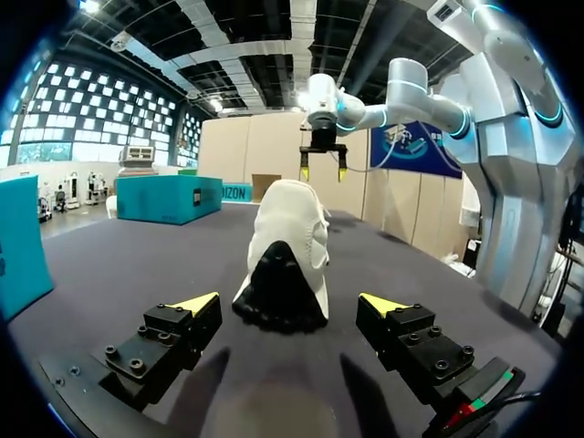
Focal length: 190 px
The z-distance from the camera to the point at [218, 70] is 4257 mm.
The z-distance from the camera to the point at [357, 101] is 523 mm.
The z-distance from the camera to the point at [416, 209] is 2146 mm.
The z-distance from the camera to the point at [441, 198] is 2043 mm.
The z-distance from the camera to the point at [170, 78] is 3899 mm.
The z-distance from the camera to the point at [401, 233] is 2235 mm.
